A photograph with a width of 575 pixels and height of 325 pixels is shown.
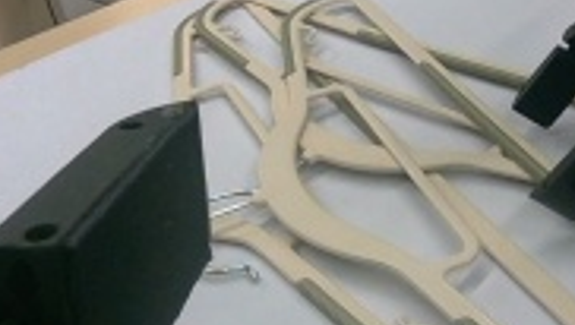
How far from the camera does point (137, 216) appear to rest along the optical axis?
0.271 feet

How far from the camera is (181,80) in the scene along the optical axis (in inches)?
17.64

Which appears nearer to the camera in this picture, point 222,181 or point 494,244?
point 494,244

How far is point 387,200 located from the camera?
32.5 cm

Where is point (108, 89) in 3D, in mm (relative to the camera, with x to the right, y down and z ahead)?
(-111, -47, 460)

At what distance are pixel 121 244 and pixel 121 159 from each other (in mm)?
11

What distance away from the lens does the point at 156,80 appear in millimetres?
462

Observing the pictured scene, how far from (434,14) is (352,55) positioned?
79 mm

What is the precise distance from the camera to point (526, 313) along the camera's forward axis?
0.258 meters

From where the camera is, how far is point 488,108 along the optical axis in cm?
36.0

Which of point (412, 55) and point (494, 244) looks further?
point (412, 55)

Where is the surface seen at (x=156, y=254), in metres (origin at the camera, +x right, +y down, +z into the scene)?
(-0.015, 0.011, 0.088)

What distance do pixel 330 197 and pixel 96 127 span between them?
0.162 metres

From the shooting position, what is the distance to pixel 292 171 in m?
0.354

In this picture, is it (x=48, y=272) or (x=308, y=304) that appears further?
(x=308, y=304)

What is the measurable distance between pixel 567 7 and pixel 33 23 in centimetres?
164.1

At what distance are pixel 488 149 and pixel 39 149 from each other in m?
0.249

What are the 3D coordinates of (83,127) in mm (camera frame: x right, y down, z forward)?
(-116, -22, 425)

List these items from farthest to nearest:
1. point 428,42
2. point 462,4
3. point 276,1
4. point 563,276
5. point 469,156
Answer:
1. point 276,1
2. point 462,4
3. point 428,42
4. point 469,156
5. point 563,276

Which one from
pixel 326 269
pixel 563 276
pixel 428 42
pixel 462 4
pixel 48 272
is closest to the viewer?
pixel 48 272

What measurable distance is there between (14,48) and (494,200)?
426 millimetres

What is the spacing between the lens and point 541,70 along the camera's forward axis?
32.4 cm

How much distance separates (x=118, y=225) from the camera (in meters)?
0.078
